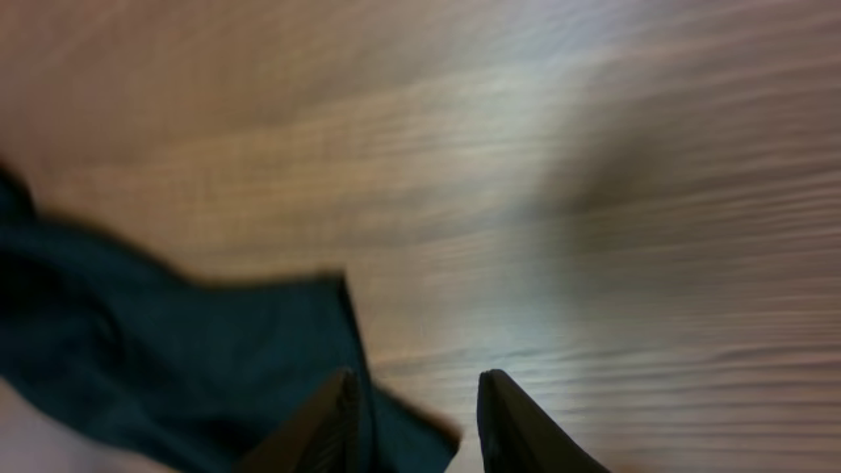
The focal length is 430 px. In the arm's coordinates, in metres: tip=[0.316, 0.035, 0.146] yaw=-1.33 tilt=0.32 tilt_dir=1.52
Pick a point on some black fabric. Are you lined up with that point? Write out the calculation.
Black fabric: pixel (174, 365)
Going straight down, the gripper lands at: (503, 208)
Error right in the image ≈ -0.270 m
Error up in the image ≈ -0.165 m
Image right, in the arm's axes = (cos(yaw), sin(yaw)) = (cos(-1.33), sin(-1.33)) = (0.238, -0.971)
Image up, in the arm's axes = (-sin(yaw), cos(yaw)) = (0.971, 0.238)
Move = error right × image right + error up × image up = -0.270 × (0.238, -0.971) + (-0.165) × (0.971, 0.238) = (-0.224, 0.223) m
New position = tip + move = (0.316, 0.035) + (-0.224, 0.223) = (0.092, 0.258) m
Distance to move = √((-0.224)² + 0.223²) = 0.316 m
Lined up (within 0.02 m)? 0.316 ≥ 0.02, so no
